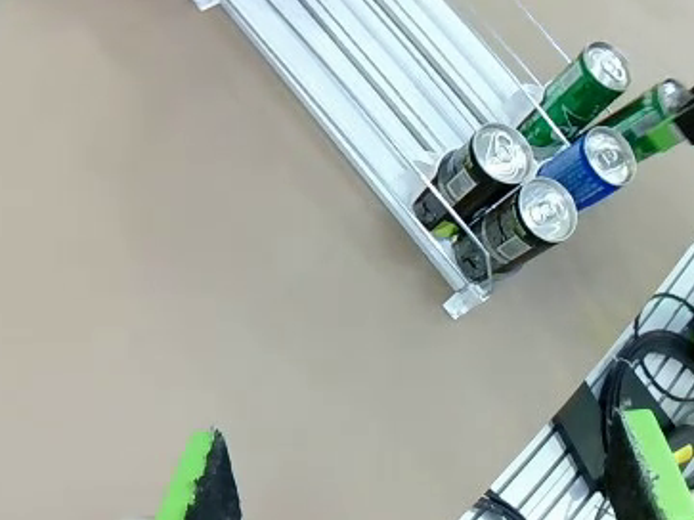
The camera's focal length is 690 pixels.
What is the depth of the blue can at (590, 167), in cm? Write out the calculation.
Real size ~ 5.0 cm
Edges: (573, 144), (611, 194)
Size in pixels = sqrt((611 - 573)**2 + (194 - 144)**2) = 63 px
Distance = focal length * real size / size in pixels = 690 * 5.0 / 63 = 54.8 cm
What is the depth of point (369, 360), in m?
0.550
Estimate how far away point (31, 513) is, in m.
0.423
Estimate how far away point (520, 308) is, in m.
0.617
